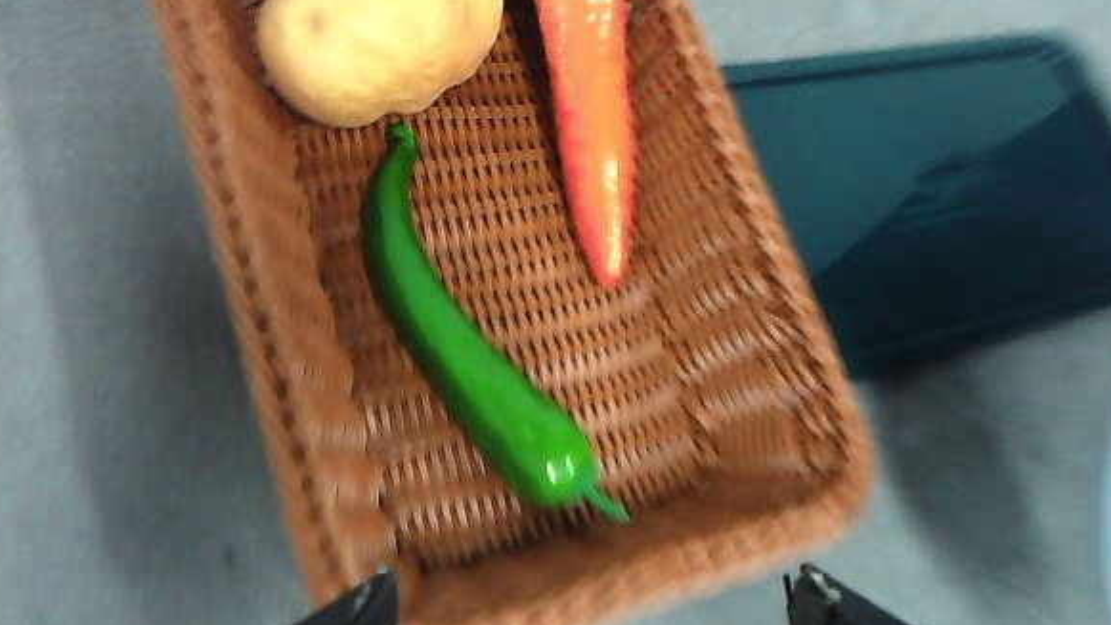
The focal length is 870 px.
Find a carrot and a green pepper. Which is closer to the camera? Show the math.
Carrot: pixel (586, 94), depth ~ 33.8 cm
Green pepper: pixel (457, 354), depth ~ 29.9 cm
Depths: 29.9 < 33.8
Closer to the camera: green pepper
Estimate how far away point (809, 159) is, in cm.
42.2
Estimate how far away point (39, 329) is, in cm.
29.9
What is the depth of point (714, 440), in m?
0.34
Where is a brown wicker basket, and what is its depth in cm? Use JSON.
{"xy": [261, 251], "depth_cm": 26.6}
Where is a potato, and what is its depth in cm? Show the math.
Pixel: (379, 29)
Endpoints: (257, 45), (492, 45)
Apparent size = 492 - 257 = 235 px
Physical size ~ 8.5 cm
Depth = focal length * physical size / apparent size = 870 * 8.5 / 235 = 31.5 cm
